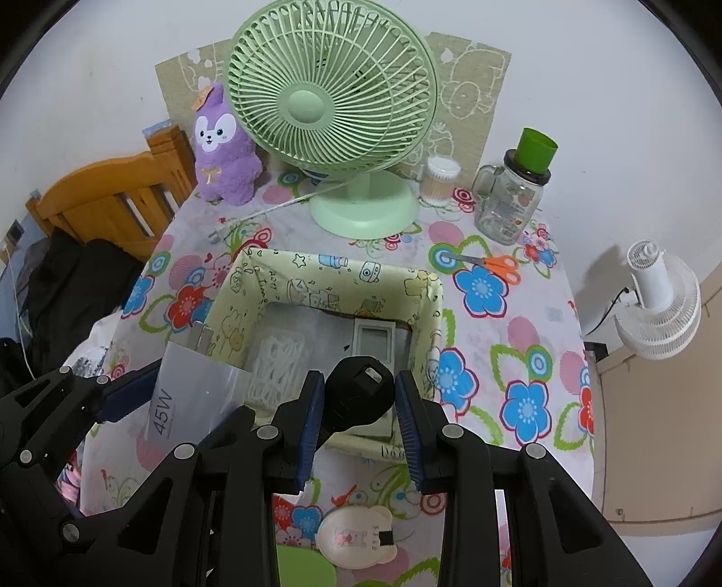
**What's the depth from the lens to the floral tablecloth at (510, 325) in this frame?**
32.9 cm

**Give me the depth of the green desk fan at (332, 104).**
18.7 cm

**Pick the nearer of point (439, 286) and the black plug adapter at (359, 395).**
the black plug adapter at (359, 395)

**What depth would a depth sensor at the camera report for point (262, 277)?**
28.6 cm

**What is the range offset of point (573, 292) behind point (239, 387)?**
57.4 cm

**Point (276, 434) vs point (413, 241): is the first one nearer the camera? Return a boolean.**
true

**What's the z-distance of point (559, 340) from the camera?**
31.9 cm

